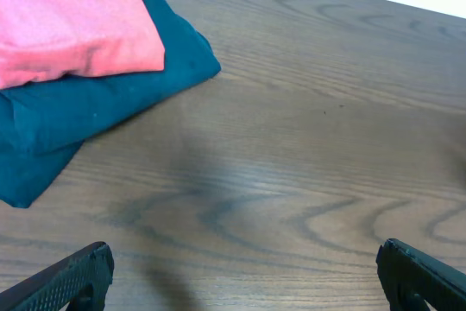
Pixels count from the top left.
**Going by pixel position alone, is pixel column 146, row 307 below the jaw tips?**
Yes.

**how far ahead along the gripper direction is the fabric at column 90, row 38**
21.5 centimeters ahead.

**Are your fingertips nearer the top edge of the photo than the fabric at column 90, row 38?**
No.

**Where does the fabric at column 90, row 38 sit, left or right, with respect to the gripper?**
Should be left.

